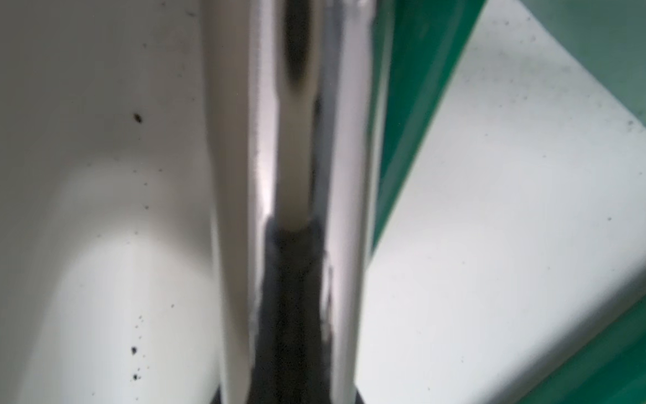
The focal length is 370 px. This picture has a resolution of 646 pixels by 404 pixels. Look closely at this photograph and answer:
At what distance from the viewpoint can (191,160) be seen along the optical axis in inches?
3.64

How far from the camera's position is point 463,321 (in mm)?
135

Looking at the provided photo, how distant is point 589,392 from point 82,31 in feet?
0.606

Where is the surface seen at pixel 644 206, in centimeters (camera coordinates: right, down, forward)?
(10.1, 0.1, 13.0)

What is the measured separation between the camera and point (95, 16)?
74 millimetres

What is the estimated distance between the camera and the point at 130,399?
12.2 cm

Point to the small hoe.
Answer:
[242, 154]

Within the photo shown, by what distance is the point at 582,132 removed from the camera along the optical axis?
112 millimetres

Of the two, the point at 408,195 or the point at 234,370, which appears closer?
the point at 234,370

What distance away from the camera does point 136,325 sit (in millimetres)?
109

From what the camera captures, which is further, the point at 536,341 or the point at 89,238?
the point at 536,341

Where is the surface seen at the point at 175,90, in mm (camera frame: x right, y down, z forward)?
(-35, -25, 84)

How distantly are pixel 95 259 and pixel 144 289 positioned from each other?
16 millimetres

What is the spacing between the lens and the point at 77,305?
0.102 meters

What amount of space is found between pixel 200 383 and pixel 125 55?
10.1 centimetres

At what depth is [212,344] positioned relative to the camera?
0.120m

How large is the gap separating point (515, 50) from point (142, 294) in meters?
0.118

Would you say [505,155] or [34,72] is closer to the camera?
[34,72]
